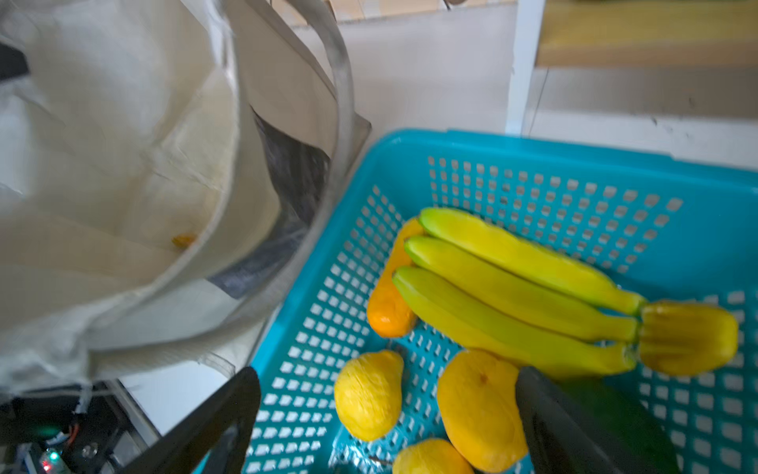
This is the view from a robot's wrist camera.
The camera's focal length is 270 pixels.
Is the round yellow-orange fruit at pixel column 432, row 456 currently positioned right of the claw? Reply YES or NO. YES
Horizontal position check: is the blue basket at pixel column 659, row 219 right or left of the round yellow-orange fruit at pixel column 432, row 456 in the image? Right
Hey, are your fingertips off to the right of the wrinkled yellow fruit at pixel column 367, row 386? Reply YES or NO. YES
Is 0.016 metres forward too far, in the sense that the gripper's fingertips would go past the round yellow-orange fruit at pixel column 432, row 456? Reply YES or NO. NO
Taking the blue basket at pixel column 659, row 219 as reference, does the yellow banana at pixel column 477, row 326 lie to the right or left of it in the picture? Left
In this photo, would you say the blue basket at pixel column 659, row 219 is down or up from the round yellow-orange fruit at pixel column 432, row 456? Up
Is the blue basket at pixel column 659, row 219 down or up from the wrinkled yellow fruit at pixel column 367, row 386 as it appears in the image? Up
